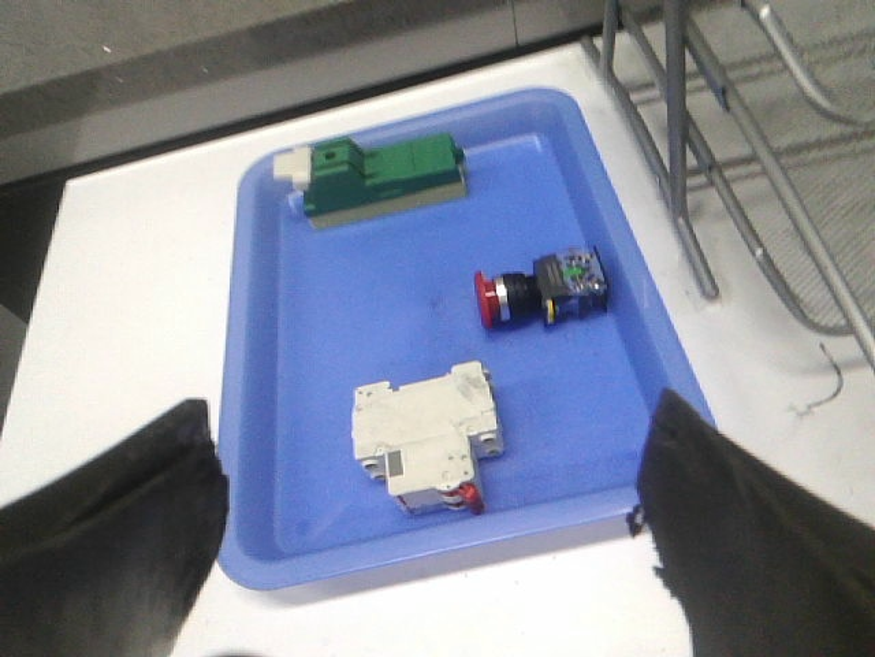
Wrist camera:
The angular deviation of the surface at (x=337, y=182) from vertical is 5 deg.
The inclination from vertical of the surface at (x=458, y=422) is 88 deg.
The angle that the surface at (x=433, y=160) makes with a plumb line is 84 deg.
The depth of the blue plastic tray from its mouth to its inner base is 2.9 centimetres.
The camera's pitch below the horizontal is 55 deg.
